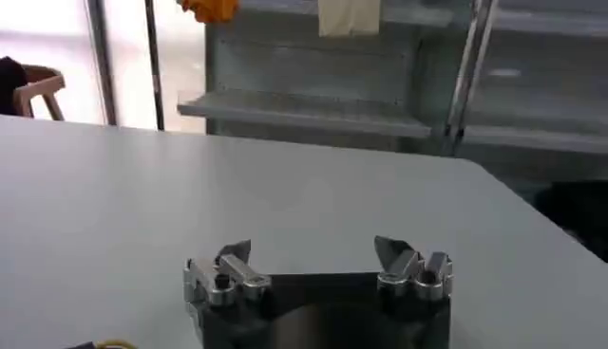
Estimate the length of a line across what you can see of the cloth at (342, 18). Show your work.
Real size ~ 18.7 cm
Opposite edges: (319, 18), (379, 18)
Apparent size = 379 - 319 = 60 px
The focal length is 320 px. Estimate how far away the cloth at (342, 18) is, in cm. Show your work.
Depth = focal length * real size / apparent size = 320 * 18.7 / 60 = 99.7 cm
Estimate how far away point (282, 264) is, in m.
0.264
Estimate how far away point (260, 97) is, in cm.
134.9
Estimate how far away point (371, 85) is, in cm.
141.1
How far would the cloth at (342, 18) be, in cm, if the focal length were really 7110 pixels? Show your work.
Depth = focal length * real size / apparent size = 7110 * 18.7 / 60 = 2215.9 cm
